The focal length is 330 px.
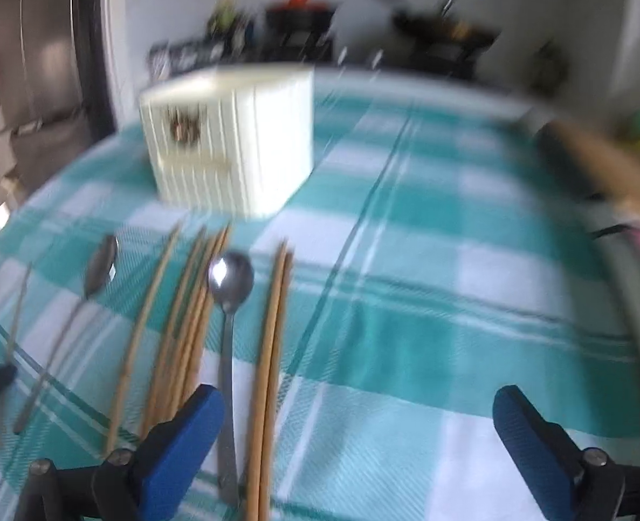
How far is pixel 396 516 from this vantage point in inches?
5.20

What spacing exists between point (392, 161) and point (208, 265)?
0.281 m

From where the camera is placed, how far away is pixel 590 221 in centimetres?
29.7

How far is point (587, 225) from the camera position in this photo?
0.309 meters

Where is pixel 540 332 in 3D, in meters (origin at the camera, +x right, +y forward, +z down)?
(0.172, 0.214, 0.055)

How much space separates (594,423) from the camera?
0.150 m

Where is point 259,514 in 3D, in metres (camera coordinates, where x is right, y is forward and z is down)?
(-0.036, 0.133, 0.130)

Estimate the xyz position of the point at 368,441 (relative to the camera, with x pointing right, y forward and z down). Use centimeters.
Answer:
(2.6, 16.7, 10.2)

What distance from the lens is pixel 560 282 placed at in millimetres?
255

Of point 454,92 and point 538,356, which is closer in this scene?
point 538,356

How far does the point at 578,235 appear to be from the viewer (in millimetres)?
313

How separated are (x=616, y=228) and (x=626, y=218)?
1.08 inches

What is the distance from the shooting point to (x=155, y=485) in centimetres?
6.2

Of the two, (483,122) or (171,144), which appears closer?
(171,144)

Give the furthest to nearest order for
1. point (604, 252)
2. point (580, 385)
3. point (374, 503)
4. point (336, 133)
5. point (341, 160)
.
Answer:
point (336, 133), point (341, 160), point (604, 252), point (580, 385), point (374, 503)

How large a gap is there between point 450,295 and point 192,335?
0.200 metres

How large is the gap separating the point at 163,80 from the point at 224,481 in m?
1.032

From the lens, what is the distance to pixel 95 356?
209 mm

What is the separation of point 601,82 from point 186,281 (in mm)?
987

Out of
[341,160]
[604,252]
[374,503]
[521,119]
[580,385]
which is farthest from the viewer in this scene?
[521,119]

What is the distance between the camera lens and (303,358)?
212 millimetres

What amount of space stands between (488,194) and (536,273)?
5.59 inches

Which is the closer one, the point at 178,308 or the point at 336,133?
the point at 178,308
